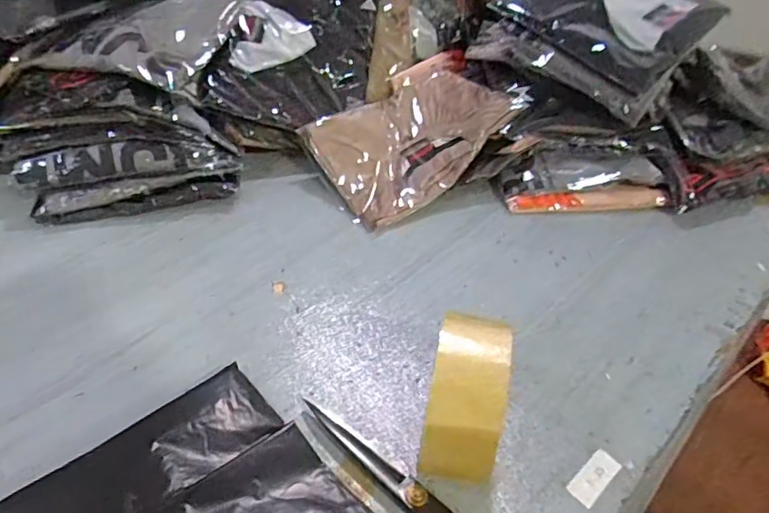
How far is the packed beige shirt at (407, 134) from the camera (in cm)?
73.5
